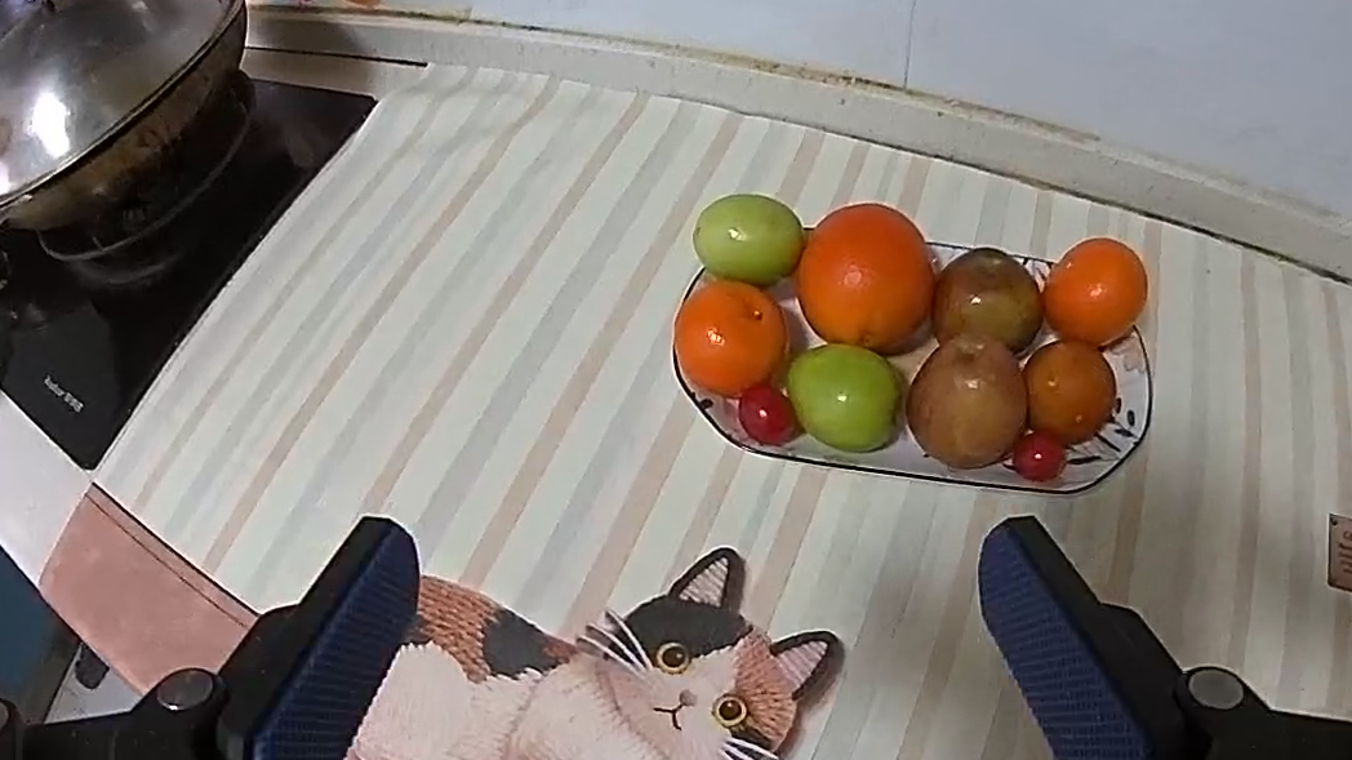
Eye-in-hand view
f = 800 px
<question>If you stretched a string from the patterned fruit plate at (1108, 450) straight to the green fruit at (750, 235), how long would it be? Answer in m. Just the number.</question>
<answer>0.232</answer>
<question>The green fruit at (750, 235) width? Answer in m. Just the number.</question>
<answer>0.059</answer>
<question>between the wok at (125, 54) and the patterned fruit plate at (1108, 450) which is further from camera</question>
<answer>wok</answer>
